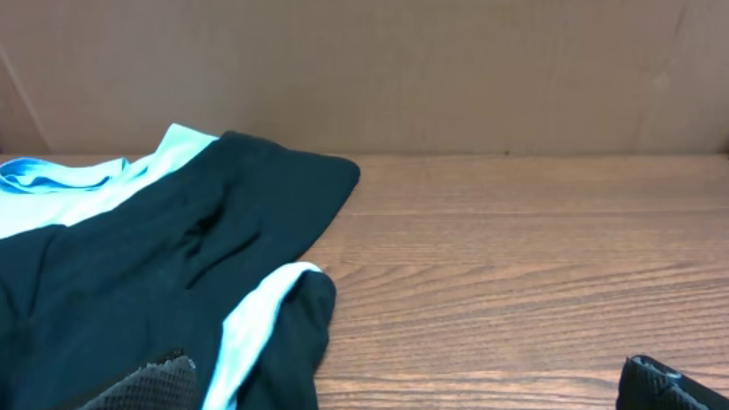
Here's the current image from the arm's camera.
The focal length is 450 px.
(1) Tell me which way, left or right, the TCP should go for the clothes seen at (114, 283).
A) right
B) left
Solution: B
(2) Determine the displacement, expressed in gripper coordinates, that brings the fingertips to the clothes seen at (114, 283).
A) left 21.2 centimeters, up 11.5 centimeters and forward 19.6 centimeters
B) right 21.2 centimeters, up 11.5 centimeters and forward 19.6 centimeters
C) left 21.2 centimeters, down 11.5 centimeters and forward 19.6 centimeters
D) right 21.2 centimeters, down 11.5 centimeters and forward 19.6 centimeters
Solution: C
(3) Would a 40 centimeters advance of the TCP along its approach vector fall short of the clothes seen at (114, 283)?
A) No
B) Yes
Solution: A
